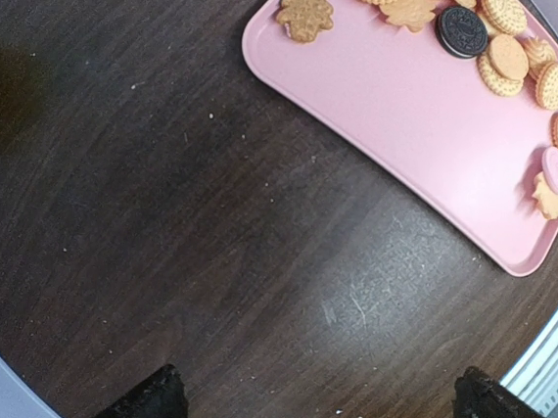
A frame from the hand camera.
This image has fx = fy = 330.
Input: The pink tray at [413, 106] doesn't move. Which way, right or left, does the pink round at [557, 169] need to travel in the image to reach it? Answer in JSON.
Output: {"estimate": "left"}
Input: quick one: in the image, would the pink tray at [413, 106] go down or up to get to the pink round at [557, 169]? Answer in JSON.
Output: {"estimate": "down"}
